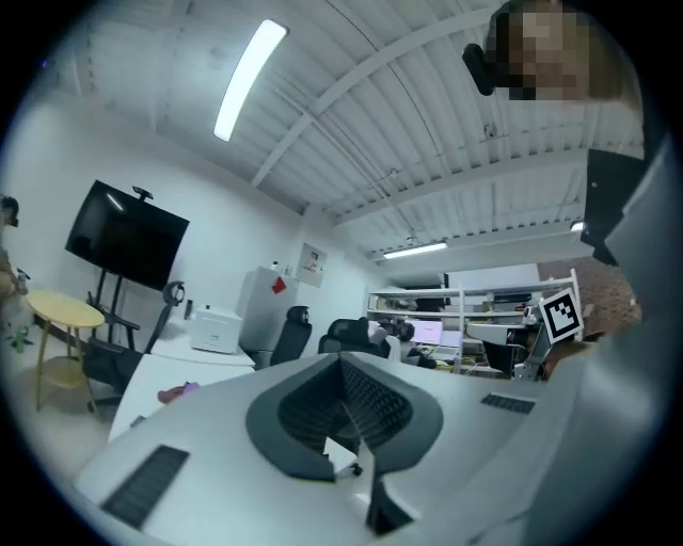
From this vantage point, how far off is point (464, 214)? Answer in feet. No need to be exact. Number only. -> 9
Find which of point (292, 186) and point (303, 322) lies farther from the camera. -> point (292, 186)
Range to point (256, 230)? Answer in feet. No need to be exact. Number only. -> 9
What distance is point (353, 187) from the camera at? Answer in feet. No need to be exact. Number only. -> 10
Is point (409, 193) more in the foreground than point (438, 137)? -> Nope
